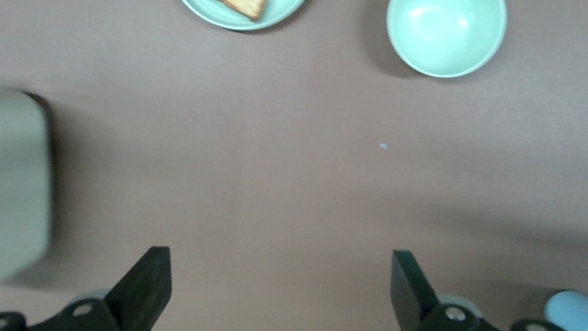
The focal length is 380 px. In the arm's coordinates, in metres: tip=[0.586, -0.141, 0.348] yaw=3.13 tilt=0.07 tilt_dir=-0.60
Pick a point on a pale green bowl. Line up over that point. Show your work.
Pale green bowl: pixel (448, 8)
Spot straight below the gripper: (312, 160)
Error right in the picture ≈ 0.178 m
Error up in the picture ≈ 0.195 m
Picture right, in the arm's axes = (cos(yaw), sin(yaw)) = (cos(3.13), sin(3.13)) = (-1.000, 0.012)
Picture up, in the arm's axes = (-sin(yaw), cos(yaw)) = (-0.012, -1.000)
Move = error right × picture right + error up × picture up = 0.178 × (-1.000, 0.012) + 0.195 × (-0.012, -1.000) = (-0.180, -0.193) m
Target = tip + move = (0.586, -0.141) + (-0.180, -0.193) = (0.406, -0.334) m
Length of the move = √((-0.180)² + (-0.193)²) = 0.264 m
Lined up before the move (within 0.02 m)? 0.264 ≥ 0.02, so no
